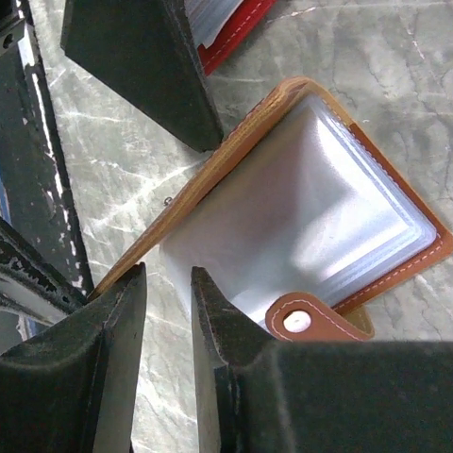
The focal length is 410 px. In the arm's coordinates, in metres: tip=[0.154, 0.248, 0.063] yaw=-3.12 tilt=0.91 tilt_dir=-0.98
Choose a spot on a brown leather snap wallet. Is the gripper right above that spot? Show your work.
Brown leather snap wallet: at (314, 230)
Spot straight below the gripper: (166, 275)
Error right in the picture ~ 0.042 m
Error up in the picture ~ 0.016 m
Picture right, in the arm's axes = (cos(yaw), sin(yaw)) = (cos(-3.12), sin(-3.12)) = (-1.000, -0.022)
Picture up, in the arm's axes = (-sin(yaw), cos(yaw)) = (0.022, -1.000)
Move = error right * picture right + error up * picture up = 0.042 * (-1.000, -0.022) + 0.016 * (0.022, -1.000) = (-0.042, -0.017) m
Goal = tip + move = (0.154, 0.248) + (-0.042, -0.017) = (0.112, 0.231) m
Length of the move = sqrt((-0.042)**2 + (-0.017)**2) = 0.045 m
Lined up (within 0.02 m)? 0.045 >= 0.02, so no
